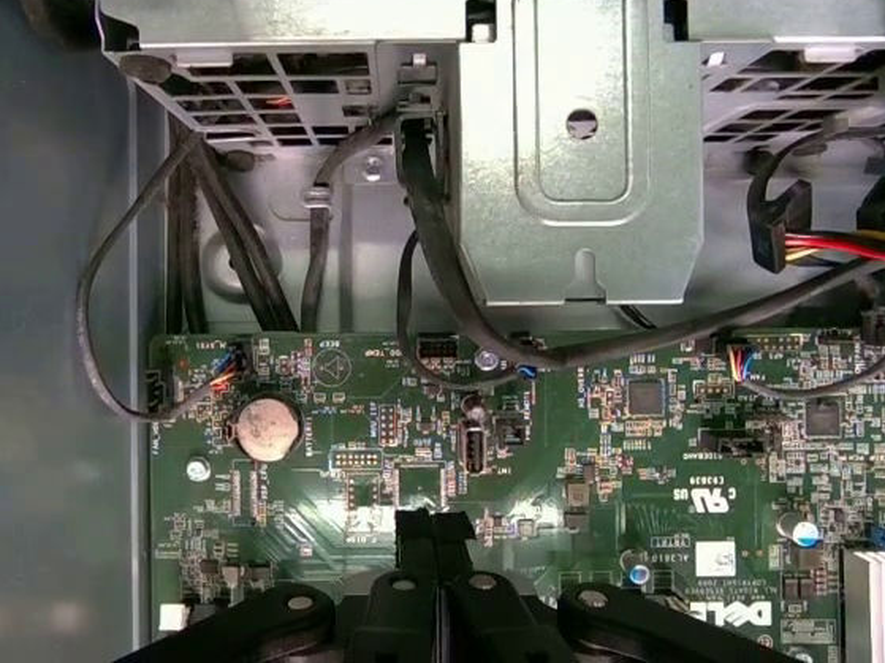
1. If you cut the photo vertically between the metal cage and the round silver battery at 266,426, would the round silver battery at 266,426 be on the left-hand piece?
yes
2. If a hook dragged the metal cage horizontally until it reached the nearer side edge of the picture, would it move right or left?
right
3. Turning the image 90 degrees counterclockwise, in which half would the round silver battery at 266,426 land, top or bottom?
bottom
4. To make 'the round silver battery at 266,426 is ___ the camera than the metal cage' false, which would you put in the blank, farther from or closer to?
closer to
